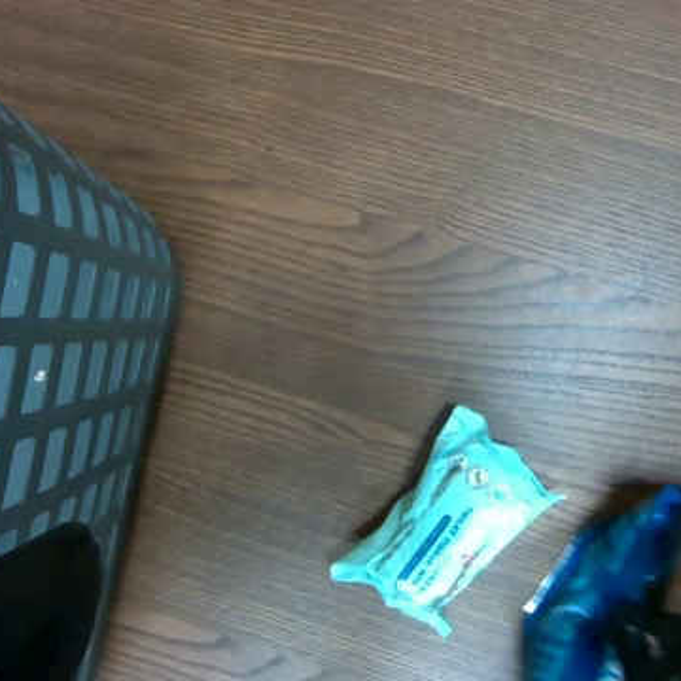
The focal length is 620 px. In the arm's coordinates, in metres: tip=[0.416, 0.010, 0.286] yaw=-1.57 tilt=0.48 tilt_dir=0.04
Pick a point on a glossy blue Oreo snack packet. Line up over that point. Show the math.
Glossy blue Oreo snack packet: pixel (615, 564)
Spot straight below the gripper: (424, 405)
Gap right in the image ≈ 0.111 m
Gap up in the image ≈ -0.088 m
Image right, in the arm's axes = (cos(yaw), sin(yaw)) = (cos(-1.57), sin(-1.57)) = (0.001, -1.000)
Image up, in the arm's axes = (-sin(yaw), cos(yaw)) = (1.000, 0.001)
Move = gap right × image right + gap up × image up = 0.111 × (0.001, -1.000) + (-0.088) × (1.000, 0.001) = (-0.088, -0.111) m
Goal = tip + move = (0.416, 0.010) + (-0.088, -0.111) = (0.328, -0.101) m
Distance to move = √((-0.088)² + (-0.111)²) = 0.142 m
Lined up to begin with (within 0.02 m)? 0.142 ≥ 0.02, so no
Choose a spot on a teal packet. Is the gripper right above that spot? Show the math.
Teal packet: pixel (477, 498)
Spot straight below the gripper: (424, 405)
Gap right in the image ≈ 0.031 m
Gap up in the image ≈ -0.051 m
Image right, in the arm's axes = (cos(yaw), sin(yaw)) = (cos(-1.57), sin(-1.57)) = (0.001, -1.000)
Image up, in the arm's axes = (-sin(yaw), cos(yaw)) = (1.000, 0.001)
Move = gap right × image right + gap up × image up = 0.031 × (0.001, -1.000) + (-0.051) × (1.000, 0.001) = (-0.051, -0.031) m
Goal = tip + move = (0.416, 0.010) + (-0.051, -0.031) = (0.365, -0.021) m
Distance to move = √((-0.051)² + (-0.031)²) = 0.060 m
Lined up (within 0.02 m)? 0.060 ≥ 0.02, so no
